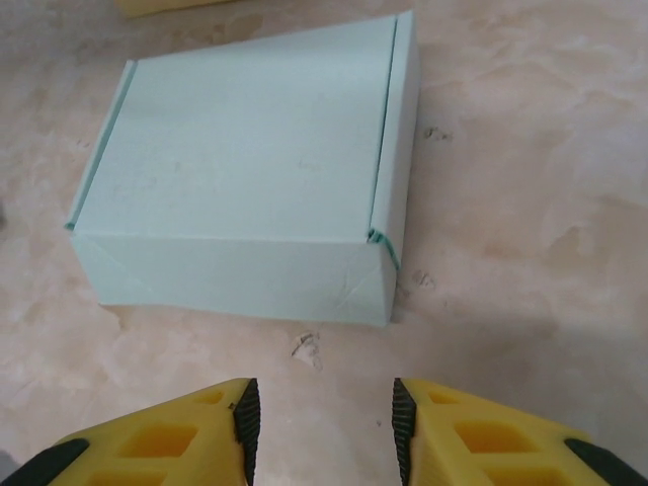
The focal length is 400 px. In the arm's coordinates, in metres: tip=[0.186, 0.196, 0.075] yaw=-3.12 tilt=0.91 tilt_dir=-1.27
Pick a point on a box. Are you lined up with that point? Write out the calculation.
Box: at (244, 187)
Where the gripper would land if lowered straight down: (383, 405)
Offset right in the image: about -0.042 m
Offset up in the image: about 0.080 m
Image right, in the arm's axes = (cos(yaw), sin(yaw)) = (cos(-3.12), sin(-3.12)) = (-1.000, -0.022)
Image up, in the arm's axes = (-sin(yaw), cos(yaw)) = (0.022, -1.000)
Move = offset right * image right + offset up * image up = -0.042 * (-1.000, -0.022) + 0.080 * (0.022, -1.000) = (0.044, -0.079) m
New position = tip + move = (0.186, 0.196) + (0.044, -0.079) = (0.230, 0.117) m
Length of the move = sqrt(0.044^2 + (-0.079)^2) = 0.090 m
Lined up (within 0.02 m)? 0.090 >= 0.02, so no
